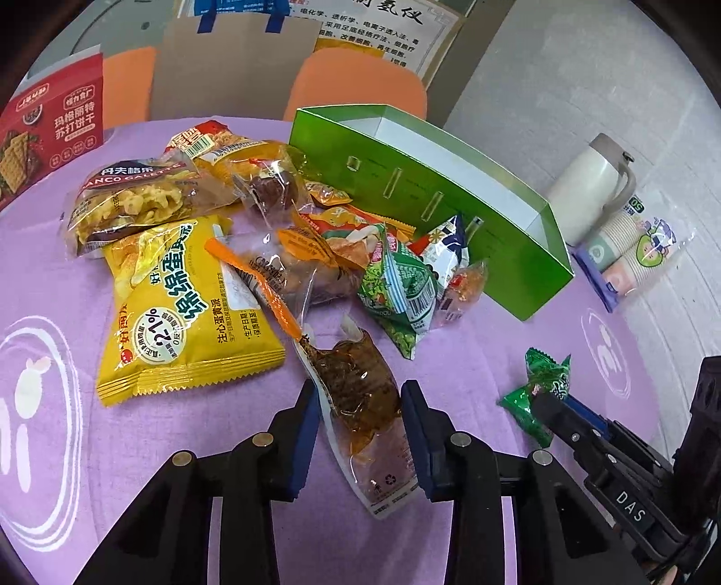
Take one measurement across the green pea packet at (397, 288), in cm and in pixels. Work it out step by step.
Actual size ≈ 4.0 cm
Edge pixels: (369, 311), (427, 266)
Apparent size = √((427 − 369)² + (311 − 266)²) = 73 px
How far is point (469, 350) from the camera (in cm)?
18.3
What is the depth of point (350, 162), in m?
0.205
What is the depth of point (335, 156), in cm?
20.7
